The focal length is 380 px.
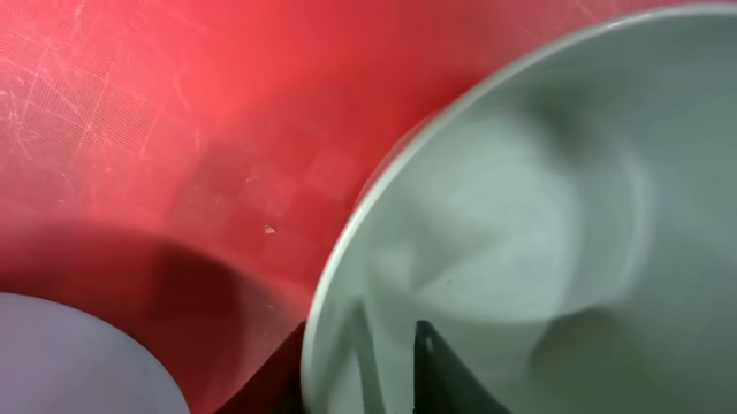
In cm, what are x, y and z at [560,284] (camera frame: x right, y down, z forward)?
(6.1, 2.4, 11.8)

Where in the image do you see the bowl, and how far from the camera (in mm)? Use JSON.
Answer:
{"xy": [518, 207], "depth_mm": 111}

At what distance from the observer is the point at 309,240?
0.104 metres

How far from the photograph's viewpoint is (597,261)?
0.116 metres

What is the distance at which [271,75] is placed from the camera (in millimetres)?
89

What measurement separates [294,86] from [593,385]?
0.120m

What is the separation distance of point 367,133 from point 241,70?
0.034 metres

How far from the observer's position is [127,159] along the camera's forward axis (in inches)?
3.53

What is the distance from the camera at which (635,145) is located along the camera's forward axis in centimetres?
10.3

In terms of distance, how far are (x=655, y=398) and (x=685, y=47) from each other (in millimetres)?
92

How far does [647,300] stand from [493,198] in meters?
0.055

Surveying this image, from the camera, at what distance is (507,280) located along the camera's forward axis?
0.116m

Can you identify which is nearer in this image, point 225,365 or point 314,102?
point 314,102

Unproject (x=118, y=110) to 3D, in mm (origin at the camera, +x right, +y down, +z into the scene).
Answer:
(-58, -23, 86)

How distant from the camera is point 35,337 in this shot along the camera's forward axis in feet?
0.278

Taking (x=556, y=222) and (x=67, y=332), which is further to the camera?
(x=556, y=222)

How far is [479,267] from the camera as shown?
11.3 cm
